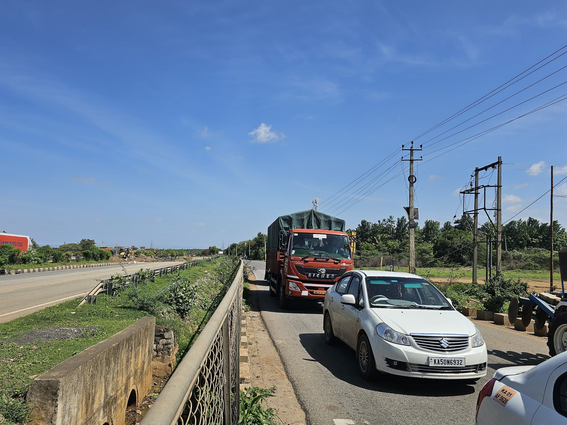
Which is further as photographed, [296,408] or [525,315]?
[525,315]

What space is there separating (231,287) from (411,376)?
2.82m

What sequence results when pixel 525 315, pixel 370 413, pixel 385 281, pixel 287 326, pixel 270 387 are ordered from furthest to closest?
pixel 287 326
pixel 525 315
pixel 385 281
pixel 270 387
pixel 370 413

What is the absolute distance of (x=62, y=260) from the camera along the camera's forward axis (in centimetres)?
4362

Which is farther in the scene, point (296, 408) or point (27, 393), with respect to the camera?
point (296, 408)

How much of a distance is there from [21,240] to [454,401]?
4937 centimetres

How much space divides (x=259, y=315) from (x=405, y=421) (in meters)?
9.16

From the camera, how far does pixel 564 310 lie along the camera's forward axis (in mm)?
7587

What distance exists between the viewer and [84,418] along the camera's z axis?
4.03 metres

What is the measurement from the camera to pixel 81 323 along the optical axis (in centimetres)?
736

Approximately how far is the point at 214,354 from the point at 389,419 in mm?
3357

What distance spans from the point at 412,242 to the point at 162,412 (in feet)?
83.1

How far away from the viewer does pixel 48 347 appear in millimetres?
5620

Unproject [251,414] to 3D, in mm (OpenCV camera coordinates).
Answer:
(-345, 2219, 4837)

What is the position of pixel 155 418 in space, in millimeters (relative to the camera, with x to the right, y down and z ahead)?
(-382, 615, 1322)

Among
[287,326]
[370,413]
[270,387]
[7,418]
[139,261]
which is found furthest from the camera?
[139,261]

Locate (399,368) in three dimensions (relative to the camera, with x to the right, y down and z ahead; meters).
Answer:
(1.61, 2.17, 6.06)

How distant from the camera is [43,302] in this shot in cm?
1297

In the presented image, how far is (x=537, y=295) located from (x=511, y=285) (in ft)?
24.8

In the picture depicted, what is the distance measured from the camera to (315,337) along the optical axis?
10.2 metres

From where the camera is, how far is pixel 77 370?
12.6 feet

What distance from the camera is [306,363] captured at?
7.74 m
